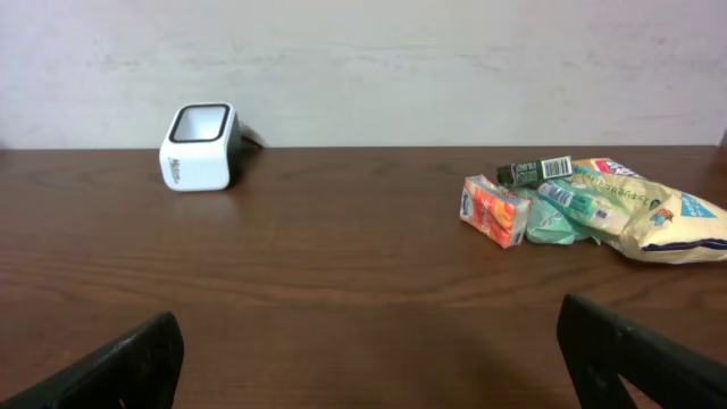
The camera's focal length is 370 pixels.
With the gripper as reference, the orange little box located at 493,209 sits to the right.
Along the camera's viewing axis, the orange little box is 37 centimeters out.
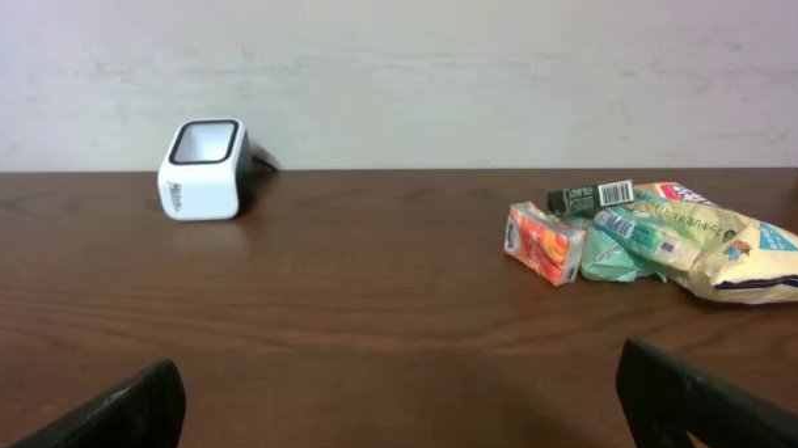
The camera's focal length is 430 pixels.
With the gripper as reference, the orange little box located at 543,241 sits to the right.
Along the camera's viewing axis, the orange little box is 37 centimeters out.
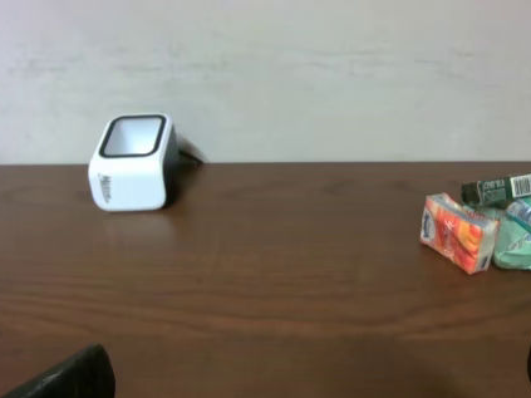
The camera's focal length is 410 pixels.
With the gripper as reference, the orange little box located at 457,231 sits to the right.
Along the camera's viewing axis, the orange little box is 37 centimeters out.
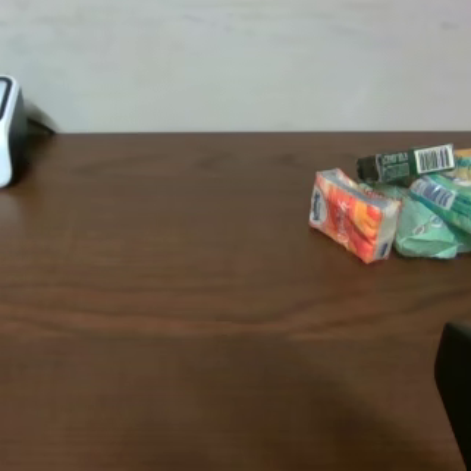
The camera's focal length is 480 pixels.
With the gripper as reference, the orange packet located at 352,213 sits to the right.
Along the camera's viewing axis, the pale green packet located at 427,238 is 37 centimeters out.
